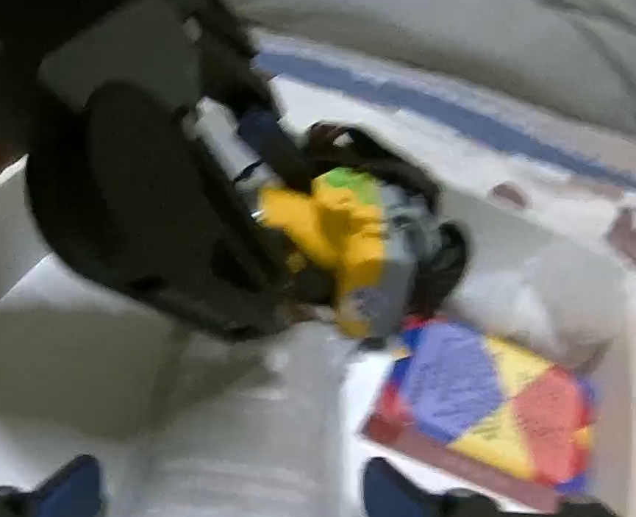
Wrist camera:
Operator: closest to cam between pixel (56, 116) and pixel (579, 134)?
Robot: Pixel (56, 116).
Operator: Who is nearer to the camera, pixel (386, 287) or pixel (478, 87)?
Robot: Pixel (386, 287).
Operator: Which of pixel (145, 377) or pixel (604, 17) is the shorter distance from the camera?
Robot: Pixel (145, 377).
Operator: How far apart, point to point, are pixel (145, 377) and pixel (579, 134)?
Robot: Approximately 40.8 cm.
